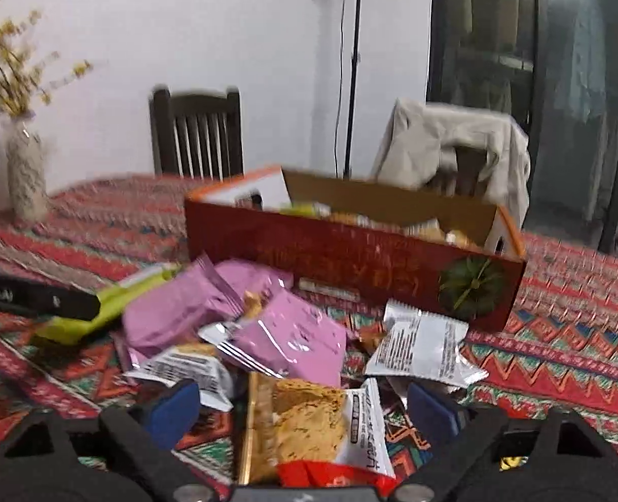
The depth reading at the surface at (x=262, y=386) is 182 millimeters.
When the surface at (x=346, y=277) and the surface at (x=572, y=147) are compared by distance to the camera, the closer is the surface at (x=346, y=277).
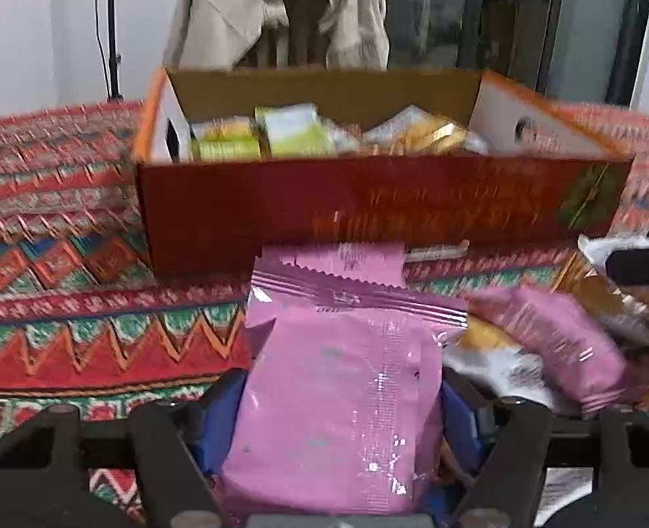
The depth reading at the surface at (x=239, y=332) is 232 millimeters.
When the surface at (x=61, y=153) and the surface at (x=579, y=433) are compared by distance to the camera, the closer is the surface at (x=579, y=433).
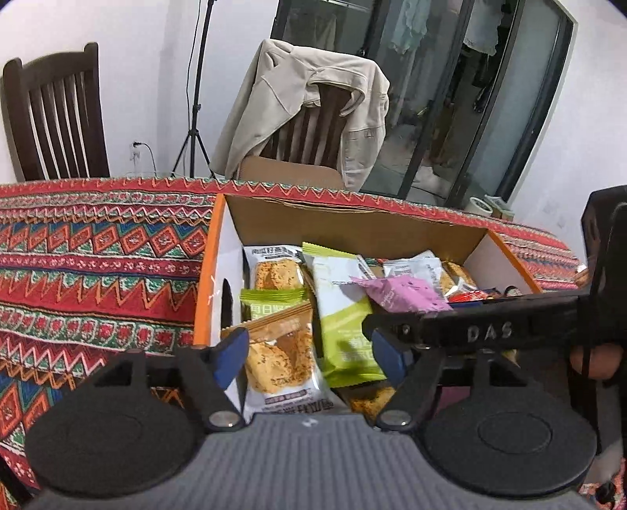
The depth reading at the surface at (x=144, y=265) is 251 millimeters.
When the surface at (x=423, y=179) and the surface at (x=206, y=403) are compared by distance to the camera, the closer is the surface at (x=206, y=403).
